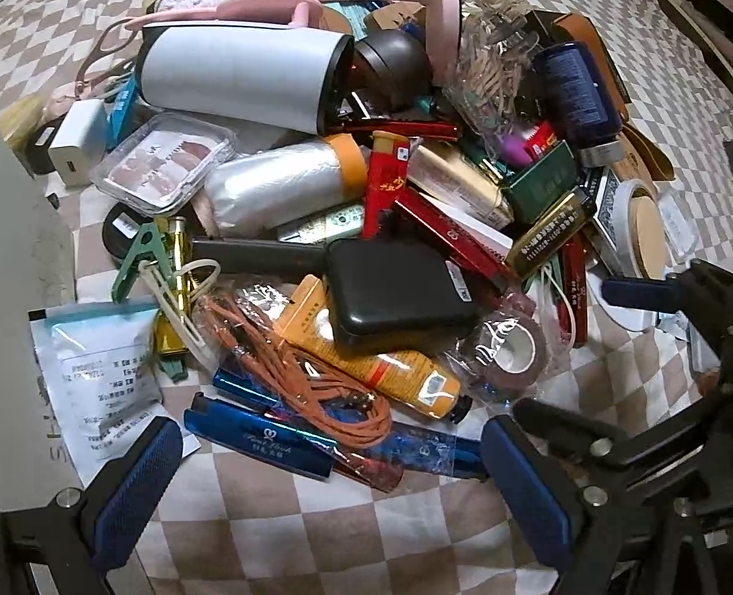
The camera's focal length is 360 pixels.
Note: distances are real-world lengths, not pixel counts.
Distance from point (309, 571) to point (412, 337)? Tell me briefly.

The distance of point (412, 337) from point (309, 571) is about 140 millimetres.

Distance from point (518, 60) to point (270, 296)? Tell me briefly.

The distance of point (270, 296) from point (518, 60) is about 242 millimetres.

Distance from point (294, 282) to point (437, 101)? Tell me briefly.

The distance of point (437, 101) from point (294, 282) is about 141 millimetres.

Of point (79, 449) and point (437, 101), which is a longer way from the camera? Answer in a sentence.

Between point (437, 101) and point (79, 449), the one that lies farther from the camera is point (437, 101).

